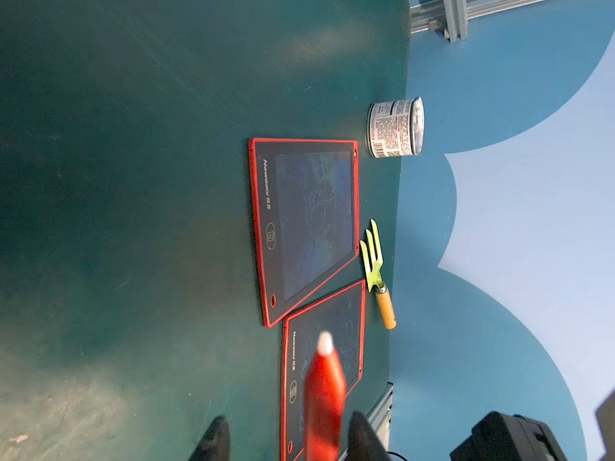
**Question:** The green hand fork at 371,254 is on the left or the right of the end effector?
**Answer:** right

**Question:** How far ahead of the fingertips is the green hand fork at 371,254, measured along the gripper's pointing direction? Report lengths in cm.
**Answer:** around 36.3 cm

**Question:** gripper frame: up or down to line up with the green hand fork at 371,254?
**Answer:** down

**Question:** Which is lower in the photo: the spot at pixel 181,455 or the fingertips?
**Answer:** the spot at pixel 181,455

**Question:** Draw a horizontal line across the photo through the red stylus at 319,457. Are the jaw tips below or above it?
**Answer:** above

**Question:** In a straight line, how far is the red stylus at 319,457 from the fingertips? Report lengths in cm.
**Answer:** around 1.4 cm

